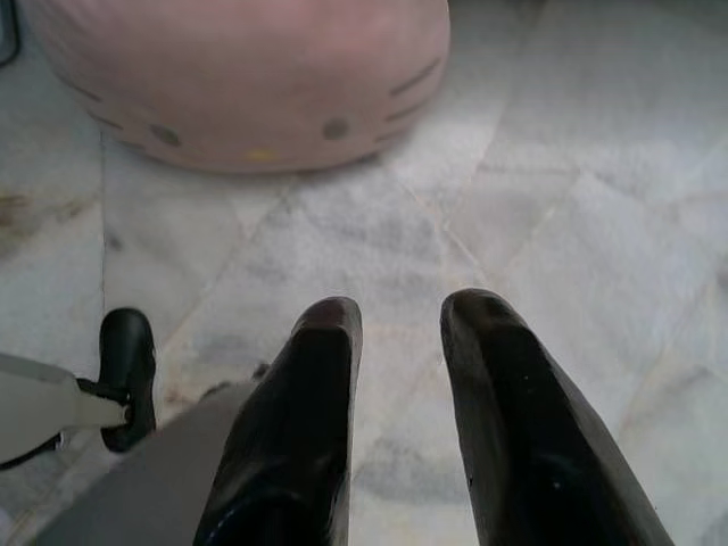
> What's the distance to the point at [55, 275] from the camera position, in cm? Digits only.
63.9
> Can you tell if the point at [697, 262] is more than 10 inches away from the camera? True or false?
True.
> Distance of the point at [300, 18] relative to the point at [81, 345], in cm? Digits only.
52.4
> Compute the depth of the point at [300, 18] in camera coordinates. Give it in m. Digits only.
0.393
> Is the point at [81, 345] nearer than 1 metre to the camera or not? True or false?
True.
